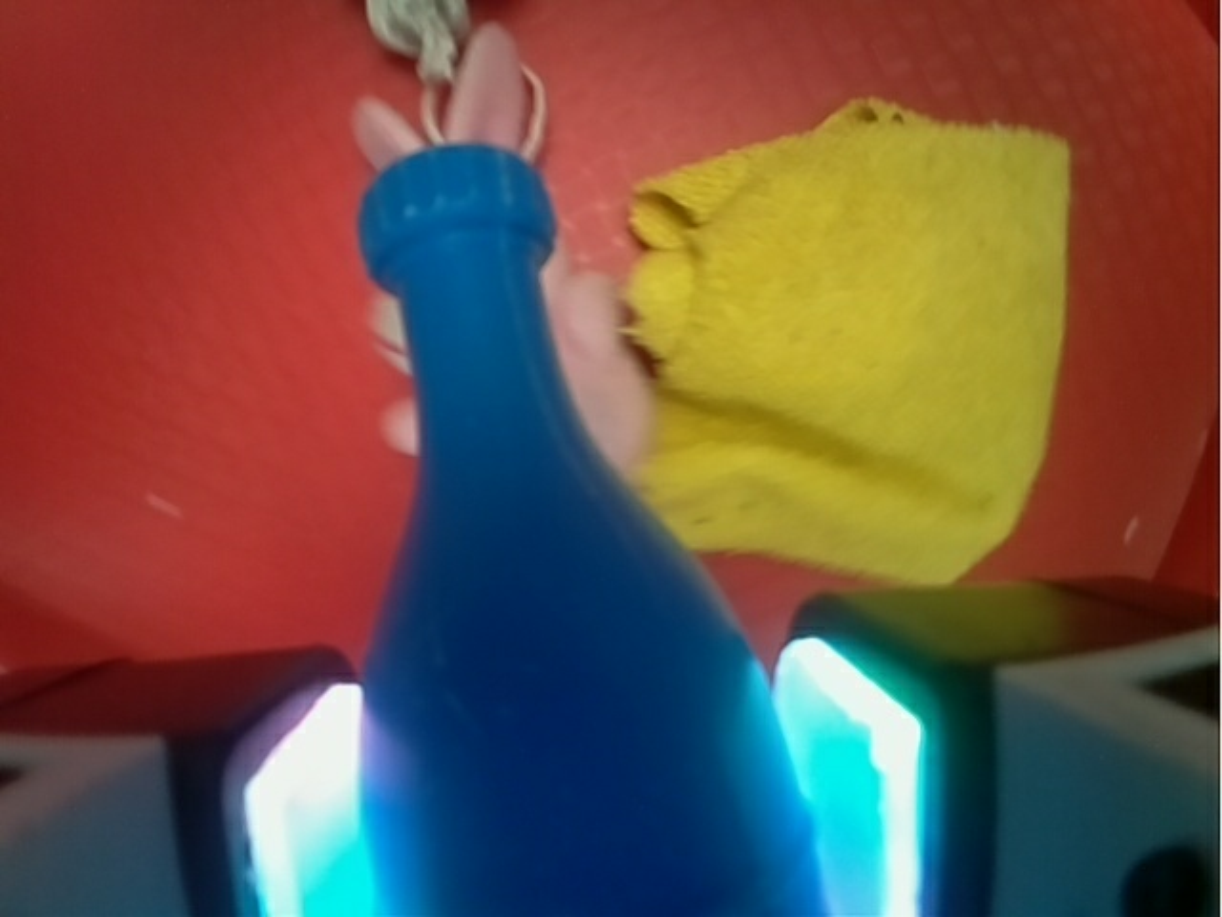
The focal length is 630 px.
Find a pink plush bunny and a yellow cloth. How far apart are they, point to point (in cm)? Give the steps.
Pink plush bunny: pixel (604, 373), depth ≈ 11.3 cm
Yellow cloth: pixel (846, 291), depth ≈ 11.0 cm
Gap across the image ≈ 4.5 cm
Depth gap = 11.3 - 11.0 = 0.3 cm
Straight-line distance = √(gap across the image² + depth gap²) = √(4.5² + 0.3²) = 4.5 cm
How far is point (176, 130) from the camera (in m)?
0.141
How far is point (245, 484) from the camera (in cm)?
15.4
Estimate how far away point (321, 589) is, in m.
0.157
